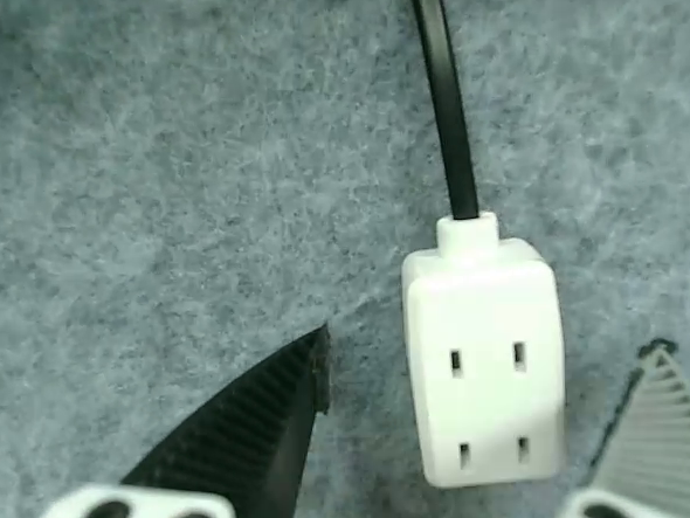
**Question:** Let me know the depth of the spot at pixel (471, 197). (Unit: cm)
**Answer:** around 10.1 cm

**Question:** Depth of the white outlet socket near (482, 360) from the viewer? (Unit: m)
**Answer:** around 0.101 m

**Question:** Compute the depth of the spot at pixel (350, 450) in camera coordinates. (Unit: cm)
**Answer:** around 13.3 cm

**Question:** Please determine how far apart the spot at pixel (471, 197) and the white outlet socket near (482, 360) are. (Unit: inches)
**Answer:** around 1.2 in

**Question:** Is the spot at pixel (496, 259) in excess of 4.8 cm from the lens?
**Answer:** yes

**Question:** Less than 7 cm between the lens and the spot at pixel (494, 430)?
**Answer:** no

